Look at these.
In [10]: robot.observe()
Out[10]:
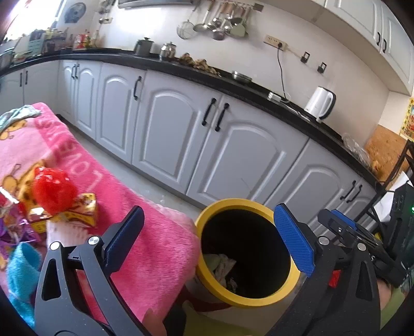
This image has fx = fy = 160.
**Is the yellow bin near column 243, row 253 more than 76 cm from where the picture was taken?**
no

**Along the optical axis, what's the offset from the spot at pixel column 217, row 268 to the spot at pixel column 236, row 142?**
Depth difference is 22.6 cm.

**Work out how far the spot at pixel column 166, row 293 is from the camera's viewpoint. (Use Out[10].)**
Maybe 13.8 cm.

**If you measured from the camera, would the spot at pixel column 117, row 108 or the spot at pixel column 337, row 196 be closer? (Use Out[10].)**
The spot at pixel column 337, row 196 is in front.

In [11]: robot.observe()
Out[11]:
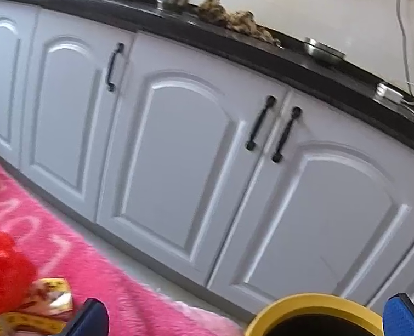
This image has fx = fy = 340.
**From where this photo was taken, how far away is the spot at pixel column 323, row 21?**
106.9 cm, roughly.

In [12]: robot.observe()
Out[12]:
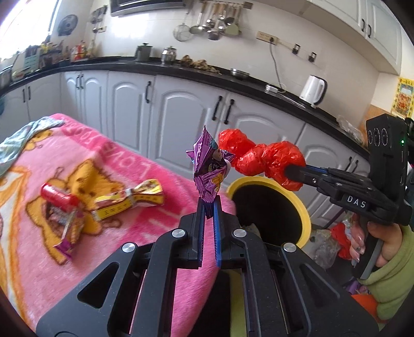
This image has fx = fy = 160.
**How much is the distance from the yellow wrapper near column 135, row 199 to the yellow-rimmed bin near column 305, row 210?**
About 46.5 cm apart.

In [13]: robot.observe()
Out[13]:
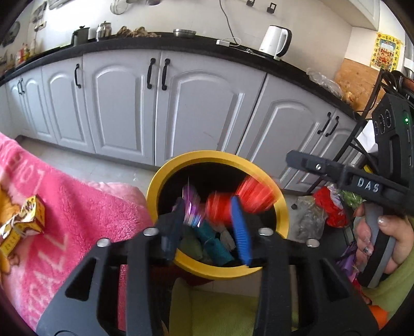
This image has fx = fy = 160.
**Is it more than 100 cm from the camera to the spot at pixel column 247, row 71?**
no

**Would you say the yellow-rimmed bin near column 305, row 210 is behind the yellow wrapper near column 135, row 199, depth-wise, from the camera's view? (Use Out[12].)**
yes

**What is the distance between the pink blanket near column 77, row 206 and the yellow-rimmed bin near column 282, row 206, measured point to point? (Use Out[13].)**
Straight line: 35.3 cm.

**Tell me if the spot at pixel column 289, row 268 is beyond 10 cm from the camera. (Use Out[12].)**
no

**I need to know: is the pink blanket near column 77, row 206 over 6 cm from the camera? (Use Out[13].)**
yes

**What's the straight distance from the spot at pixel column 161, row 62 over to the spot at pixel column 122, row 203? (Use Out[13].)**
About 52.3 cm apart.

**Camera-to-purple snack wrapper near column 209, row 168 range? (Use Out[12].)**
Estimated at 11.7 cm.

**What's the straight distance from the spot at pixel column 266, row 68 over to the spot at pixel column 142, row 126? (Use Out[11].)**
Around 34.5 cm.

